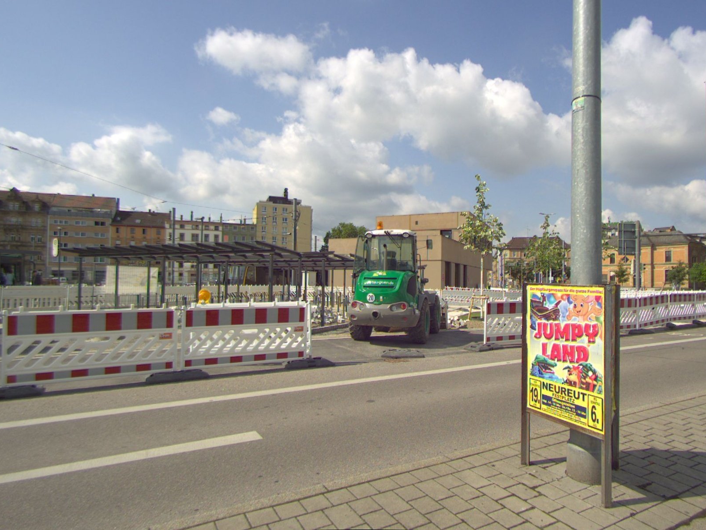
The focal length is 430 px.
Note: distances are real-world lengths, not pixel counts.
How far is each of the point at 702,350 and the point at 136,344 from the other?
41.8ft

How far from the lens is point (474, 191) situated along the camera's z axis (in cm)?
1852

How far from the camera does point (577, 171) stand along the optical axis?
113 inches

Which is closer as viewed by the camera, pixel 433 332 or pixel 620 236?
pixel 433 332

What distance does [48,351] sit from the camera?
27.9ft

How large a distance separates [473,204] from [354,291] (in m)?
10.3

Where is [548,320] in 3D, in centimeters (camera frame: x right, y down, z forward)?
(131, 36, 287)

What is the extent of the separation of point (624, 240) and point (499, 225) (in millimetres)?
20926

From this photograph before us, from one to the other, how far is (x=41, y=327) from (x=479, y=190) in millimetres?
16385

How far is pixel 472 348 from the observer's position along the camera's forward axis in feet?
31.2

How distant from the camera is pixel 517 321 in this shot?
9.99 ft

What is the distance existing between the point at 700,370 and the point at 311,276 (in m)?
26.0

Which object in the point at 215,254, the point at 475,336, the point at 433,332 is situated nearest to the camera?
the point at 475,336

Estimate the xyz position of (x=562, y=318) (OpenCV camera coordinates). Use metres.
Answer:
(1.36, 0.33, 2.77)

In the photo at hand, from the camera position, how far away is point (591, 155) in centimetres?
288

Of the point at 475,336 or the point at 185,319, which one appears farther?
the point at 475,336

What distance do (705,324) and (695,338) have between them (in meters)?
4.34

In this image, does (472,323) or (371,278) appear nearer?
(371,278)

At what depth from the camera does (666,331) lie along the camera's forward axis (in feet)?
40.3

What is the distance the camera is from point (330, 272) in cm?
3409

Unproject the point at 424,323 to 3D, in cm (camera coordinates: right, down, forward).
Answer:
(180, 142, 1086)

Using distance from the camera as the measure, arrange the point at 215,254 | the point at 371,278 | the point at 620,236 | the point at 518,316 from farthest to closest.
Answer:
the point at 620,236, the point at 215,254, the point at 371,278, the point at 518,316

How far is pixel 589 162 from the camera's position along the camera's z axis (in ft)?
9.40
